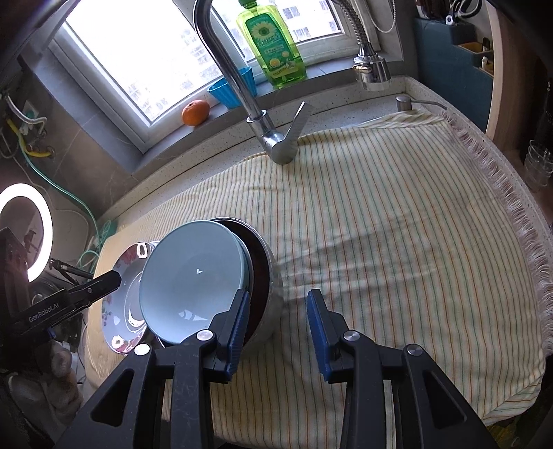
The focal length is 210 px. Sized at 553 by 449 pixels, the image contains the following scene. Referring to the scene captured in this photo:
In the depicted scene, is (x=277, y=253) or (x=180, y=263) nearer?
(x=180, y=263)

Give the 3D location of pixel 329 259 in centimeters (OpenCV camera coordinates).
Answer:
(5.5, 2.1, 22.1)

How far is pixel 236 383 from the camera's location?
190mm

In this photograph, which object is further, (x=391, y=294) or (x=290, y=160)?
(x=290, y=160)

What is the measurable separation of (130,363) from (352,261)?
205 mm

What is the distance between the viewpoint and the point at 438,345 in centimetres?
13.4

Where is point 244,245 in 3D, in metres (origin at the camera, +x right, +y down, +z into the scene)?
(-0.027, 0.004, 0.169)

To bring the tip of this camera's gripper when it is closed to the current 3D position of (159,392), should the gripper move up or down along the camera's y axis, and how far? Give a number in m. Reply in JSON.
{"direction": "down", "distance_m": 0.021}

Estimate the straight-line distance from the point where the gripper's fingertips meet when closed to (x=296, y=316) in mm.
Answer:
88

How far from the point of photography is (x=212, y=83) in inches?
17.67

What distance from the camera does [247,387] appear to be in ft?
0.604

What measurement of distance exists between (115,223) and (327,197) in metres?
0.730

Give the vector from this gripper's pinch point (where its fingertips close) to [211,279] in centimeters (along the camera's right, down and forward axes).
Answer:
(-5.5, -0.4, 3.7)

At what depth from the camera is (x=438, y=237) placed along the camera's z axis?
0.579 ft

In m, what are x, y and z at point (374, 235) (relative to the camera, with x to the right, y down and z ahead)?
(0.102, -0.005, 0.211)

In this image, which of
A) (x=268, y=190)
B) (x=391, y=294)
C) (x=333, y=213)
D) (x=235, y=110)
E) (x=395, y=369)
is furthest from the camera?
(x=235, y=110)

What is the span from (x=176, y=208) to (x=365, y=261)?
36.1 cm

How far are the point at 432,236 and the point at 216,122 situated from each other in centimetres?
48.6

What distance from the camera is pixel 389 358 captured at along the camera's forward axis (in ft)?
0.218

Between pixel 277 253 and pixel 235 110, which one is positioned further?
pixel 235 110

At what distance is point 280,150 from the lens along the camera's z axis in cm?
29.1

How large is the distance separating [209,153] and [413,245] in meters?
0.491

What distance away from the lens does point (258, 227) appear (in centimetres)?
27.6

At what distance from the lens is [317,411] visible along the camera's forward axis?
5.93 inches

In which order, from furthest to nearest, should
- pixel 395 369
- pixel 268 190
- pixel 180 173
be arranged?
pixel 180 173 > pixel 268 190 > pixel 395 369

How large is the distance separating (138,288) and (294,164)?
1.043 ft

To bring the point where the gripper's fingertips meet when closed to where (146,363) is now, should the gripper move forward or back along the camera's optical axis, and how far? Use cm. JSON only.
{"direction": "back", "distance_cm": 7.4}
